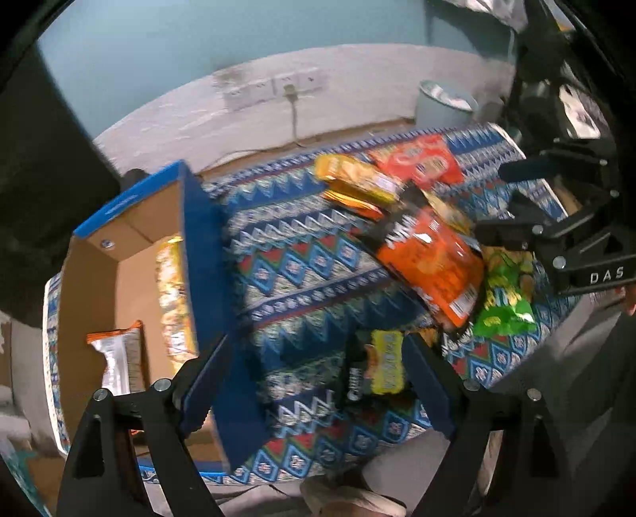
> Please report the distance between the lens and the spot at x=482, y=293. Use mm. Write numbers in words.
two hundred twenty-one millimetres
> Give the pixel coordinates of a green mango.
not in this picture
> What's the length of the vector from the spot at x=291, y=88 to the spot at x=233, y=110 (mm)? Write numbers in words.
two hundred fourteen millimetres
> Point to the small black-and-yellow pack.
x=378, y=366
> Where in the image can you see a red bag?
x=417, y=159
> Tell me the distance from the viewpoint to the long yellow cracker pack. Use mm. Write numbers in words.
two hundred forty-nine millimetres
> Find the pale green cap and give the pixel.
no pale green cap in this image
